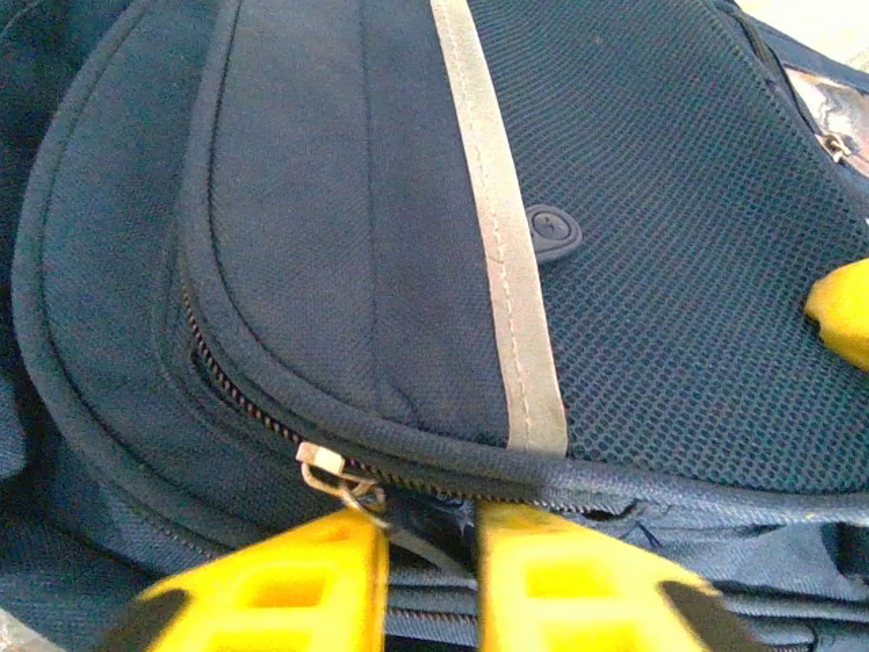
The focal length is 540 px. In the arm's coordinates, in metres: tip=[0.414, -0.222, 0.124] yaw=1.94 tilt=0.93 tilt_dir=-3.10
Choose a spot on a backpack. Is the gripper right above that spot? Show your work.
Backpack: pixel (227, 275)
Spot straight below the gripper: (434, 525)
Gap right in the image ≈ -0.040 m
Gap up in the image ≈ 0.035 m
Image right, in the arm's axes = (cos(yaw), sin(yaw)) = (cos(1.94), sin(1.94)) = (-0.361, 0.933)
Image up, in the arm's axes = (-sin(yaw), cos(yaw)) = (-0.933, -0.361)
Move = gap right * image right + gap up * image up = -0.040 * (-0.361, 0.933) + 0.035 * (-0.933, -0.361) = (-0.018, -0.050) m
Goal = tip + move = (0.414, -0.222) + (-0.018, -0.050) = (0.396, -0.272) m
Distance to move = sqrt((-0.018)^2 + (-0.050)^2) = 0.053 m
Lined up (within 0.02 m)? 0.053 >= 0.02, so no
